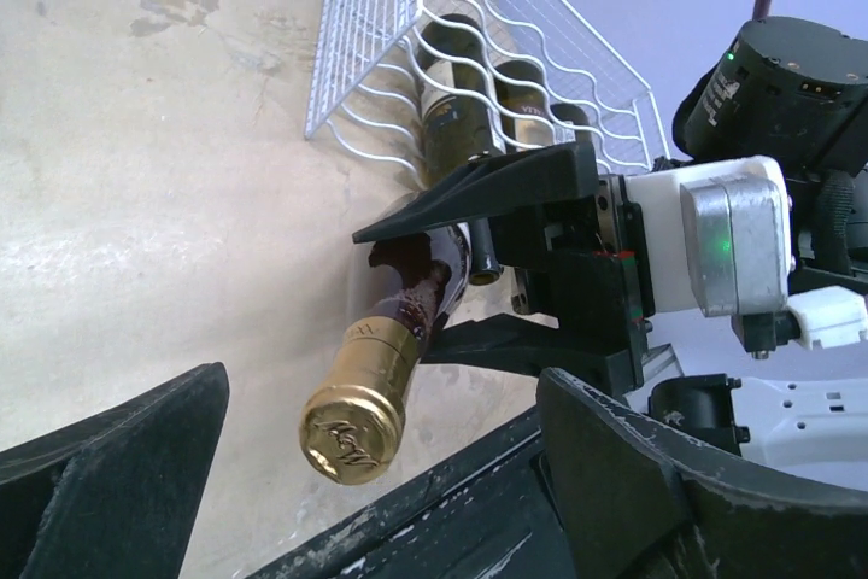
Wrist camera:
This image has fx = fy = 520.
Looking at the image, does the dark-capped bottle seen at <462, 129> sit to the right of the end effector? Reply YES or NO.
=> YES
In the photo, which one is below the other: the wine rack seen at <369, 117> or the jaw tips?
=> the jaw tips
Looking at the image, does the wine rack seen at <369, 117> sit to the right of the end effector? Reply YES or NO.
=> NO
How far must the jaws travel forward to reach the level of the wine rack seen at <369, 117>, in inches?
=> 15 in
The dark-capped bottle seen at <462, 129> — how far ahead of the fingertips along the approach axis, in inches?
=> 13 in
